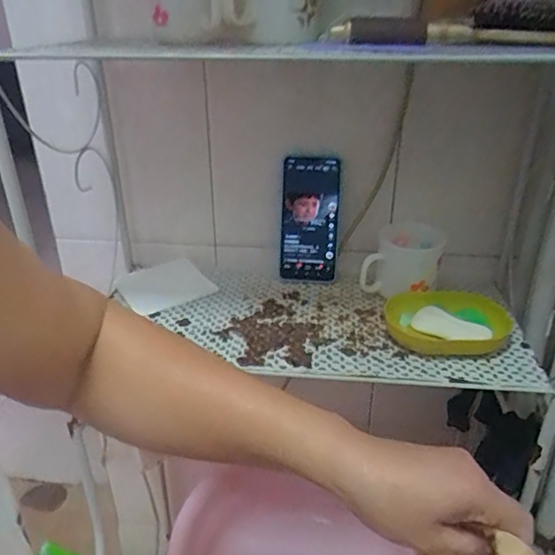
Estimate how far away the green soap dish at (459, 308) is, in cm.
60.2
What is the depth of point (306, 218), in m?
0.694
